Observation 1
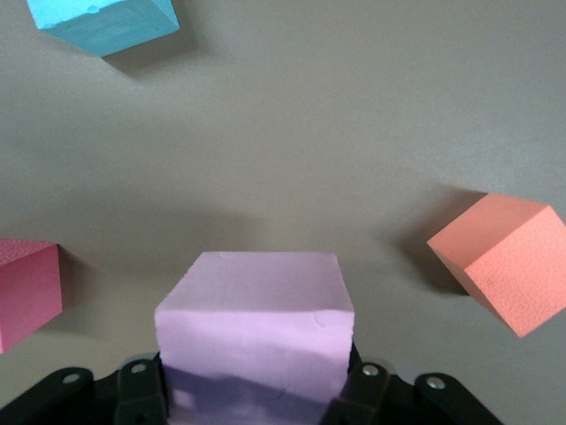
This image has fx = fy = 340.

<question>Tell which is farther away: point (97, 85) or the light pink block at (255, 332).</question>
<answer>point (97, 85)</answer>
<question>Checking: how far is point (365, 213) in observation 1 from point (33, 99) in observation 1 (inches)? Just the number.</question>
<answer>10.1</answer>
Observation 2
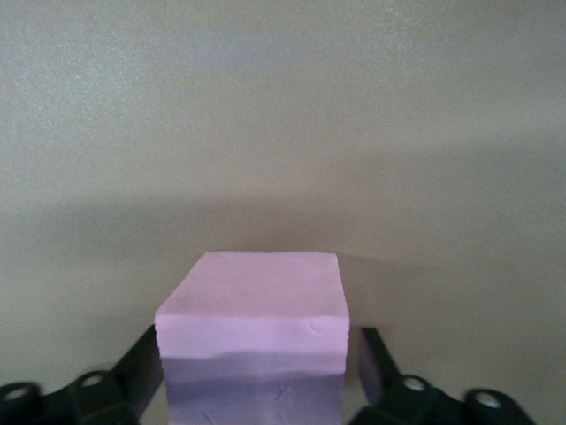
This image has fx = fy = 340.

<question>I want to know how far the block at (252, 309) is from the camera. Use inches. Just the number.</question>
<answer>4.4</answer>
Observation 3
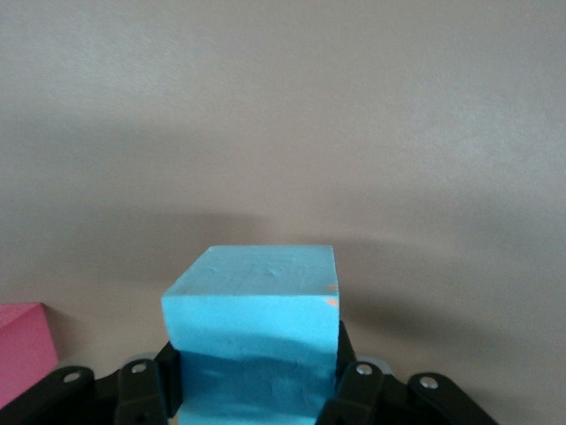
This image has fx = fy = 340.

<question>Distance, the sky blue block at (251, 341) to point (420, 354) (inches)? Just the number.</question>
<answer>8.7</answer>
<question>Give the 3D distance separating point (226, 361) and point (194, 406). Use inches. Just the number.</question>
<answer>0.9</answer>
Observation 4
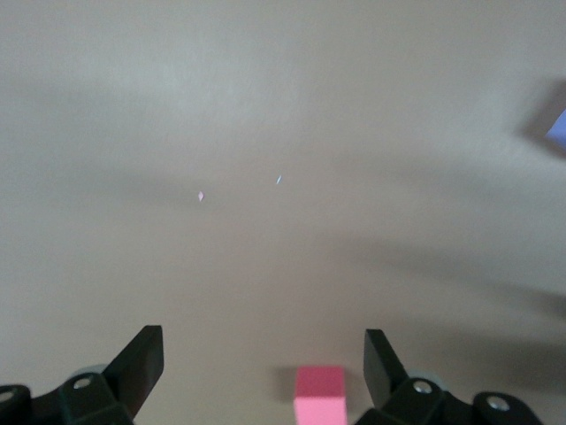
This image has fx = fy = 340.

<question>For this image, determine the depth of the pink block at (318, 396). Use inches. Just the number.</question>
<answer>16.3</answer>
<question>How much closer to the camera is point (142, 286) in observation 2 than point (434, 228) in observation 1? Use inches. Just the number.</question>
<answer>3.4</answer>
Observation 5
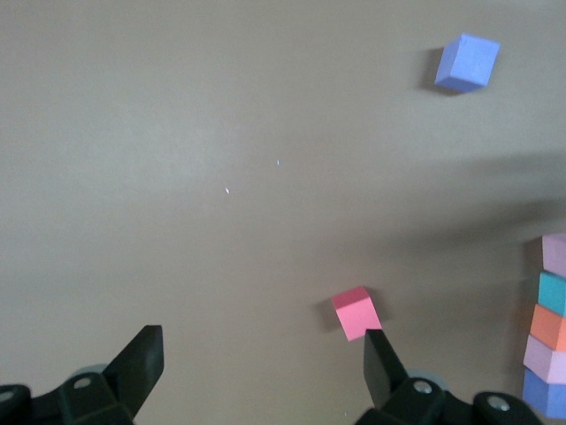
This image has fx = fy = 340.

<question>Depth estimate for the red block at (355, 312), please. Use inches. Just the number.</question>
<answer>22.2</answer>
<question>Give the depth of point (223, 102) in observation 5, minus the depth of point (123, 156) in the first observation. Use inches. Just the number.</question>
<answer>12.6</answer>
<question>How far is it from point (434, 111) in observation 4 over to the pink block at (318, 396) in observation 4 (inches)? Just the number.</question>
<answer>14.0</answer>
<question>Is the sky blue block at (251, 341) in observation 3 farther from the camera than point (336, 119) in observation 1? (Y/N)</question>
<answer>N</answer>
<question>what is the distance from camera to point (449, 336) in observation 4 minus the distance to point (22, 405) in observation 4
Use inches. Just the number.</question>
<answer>13.3</answer>
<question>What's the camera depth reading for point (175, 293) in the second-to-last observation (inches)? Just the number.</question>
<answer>18.2</answer>
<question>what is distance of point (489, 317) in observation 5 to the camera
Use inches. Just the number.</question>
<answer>24.8</answer>
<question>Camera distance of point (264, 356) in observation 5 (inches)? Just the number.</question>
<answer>25.1</answer>
